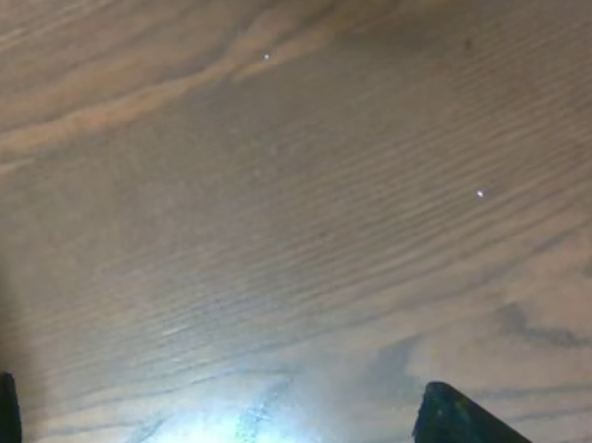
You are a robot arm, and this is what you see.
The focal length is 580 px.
Question: Taking depth into account, what's the distance between the point at (40,170) and the point at (92,317), in centimetres? No need to be exact. Use a full sentence.
Answer: The 3D distance between the point at (40,170) and the point at (92,317) comes to 10cm.

Question: what is distance of the point at (410,397) to the camera
I need it in centimetres. No need to be exact. Use a full sentence.
Answer: The distance from the camera to the point at (410,397) is 35cm.

Question: the depth at the point at (40,170), in centimetres? No need to be exact. Use a full sentence.
Answer: The range from the camera to the point at (40,170) is 36cm.

